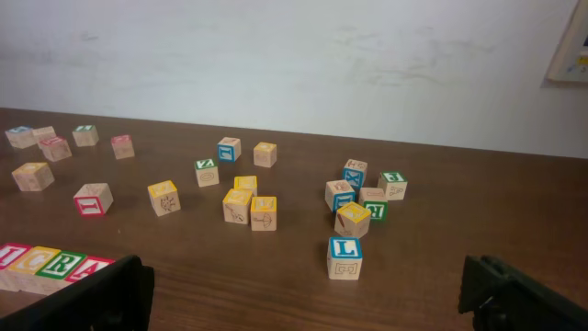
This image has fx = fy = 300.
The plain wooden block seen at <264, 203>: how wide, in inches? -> Around 1.2 in.
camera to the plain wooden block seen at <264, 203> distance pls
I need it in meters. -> Around 0.366 m.
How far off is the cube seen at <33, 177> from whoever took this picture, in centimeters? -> Around 41.9 cm.
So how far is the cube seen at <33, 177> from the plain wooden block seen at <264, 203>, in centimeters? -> Around 33.8 cm.
